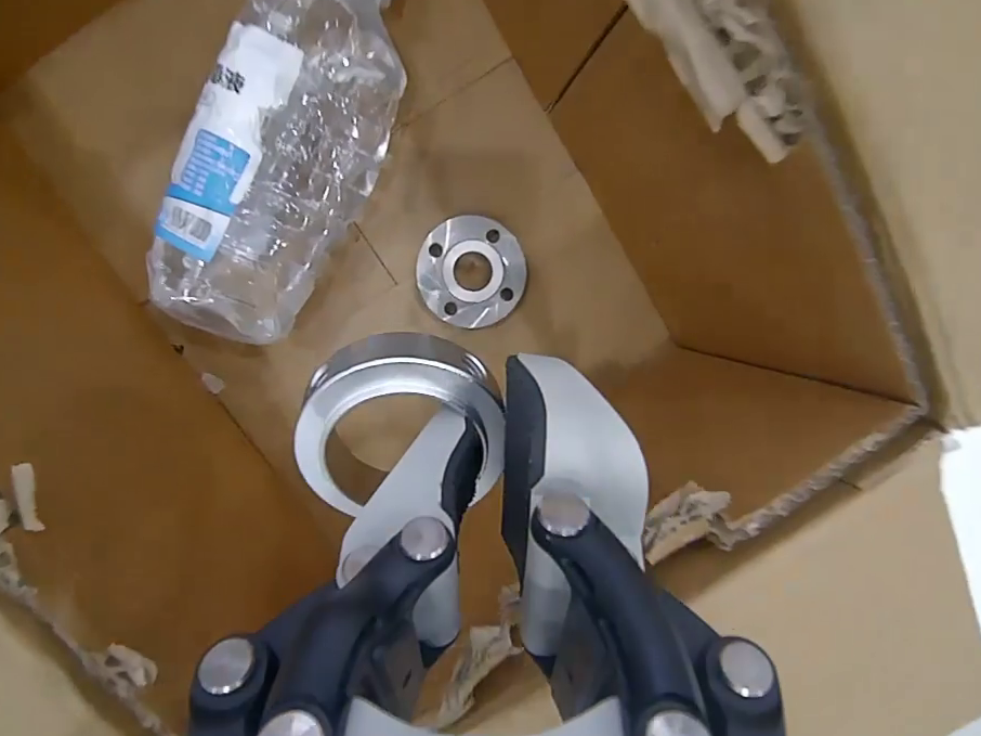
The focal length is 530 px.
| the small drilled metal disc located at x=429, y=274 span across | 5.8 cm |
